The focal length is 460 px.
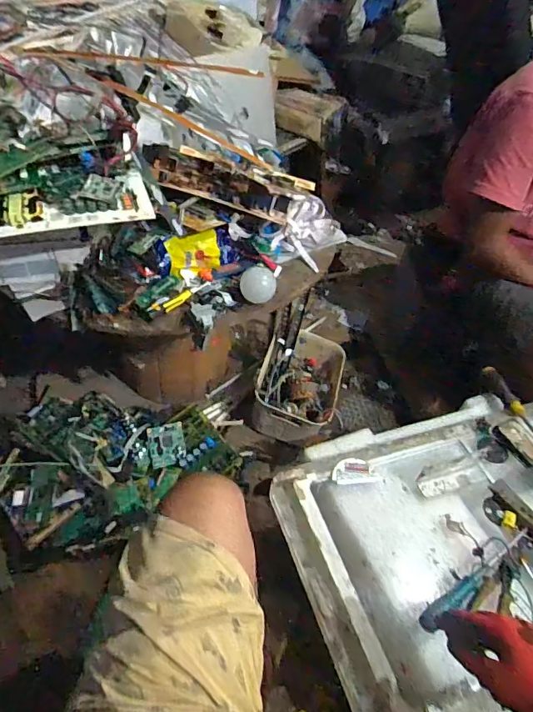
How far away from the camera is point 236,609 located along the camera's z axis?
54.1 cm

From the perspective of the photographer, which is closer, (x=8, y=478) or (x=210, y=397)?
(x=8, y=478)

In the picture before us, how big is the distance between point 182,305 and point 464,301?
0.832 metres

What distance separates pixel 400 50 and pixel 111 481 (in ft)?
6.354

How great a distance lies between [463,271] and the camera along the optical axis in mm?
1266

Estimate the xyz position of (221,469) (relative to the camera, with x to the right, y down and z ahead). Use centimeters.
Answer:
(-10.8, 27.0, 110.5)

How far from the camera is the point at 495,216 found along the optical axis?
1.080 meters

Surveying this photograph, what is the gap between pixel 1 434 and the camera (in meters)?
1.185

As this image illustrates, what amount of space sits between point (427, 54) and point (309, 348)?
134.5cm

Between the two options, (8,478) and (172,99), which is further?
(8,478)

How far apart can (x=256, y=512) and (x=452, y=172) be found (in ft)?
3.233

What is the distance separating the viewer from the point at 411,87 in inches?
74.49

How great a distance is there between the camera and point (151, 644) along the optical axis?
488 mm

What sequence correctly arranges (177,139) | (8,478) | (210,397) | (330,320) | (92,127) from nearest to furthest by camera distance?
1. (92,127)
2. (177,139)
3. (8,478)
4. (210,397)
5. (330,320)

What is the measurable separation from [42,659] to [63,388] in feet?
2.045

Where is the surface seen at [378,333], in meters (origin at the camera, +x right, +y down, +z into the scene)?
(0.394, -0.080, 1.633)

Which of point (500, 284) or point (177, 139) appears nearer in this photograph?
point (177, 139)

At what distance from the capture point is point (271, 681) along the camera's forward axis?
0.866 metres

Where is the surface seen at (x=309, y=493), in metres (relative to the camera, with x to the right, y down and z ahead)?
(0.072, 0.231, 0.780)

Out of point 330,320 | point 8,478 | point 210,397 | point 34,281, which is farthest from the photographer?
point 330,320

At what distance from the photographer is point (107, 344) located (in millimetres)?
1324

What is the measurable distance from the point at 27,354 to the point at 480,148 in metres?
1.289

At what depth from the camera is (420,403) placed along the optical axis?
57.09 inches
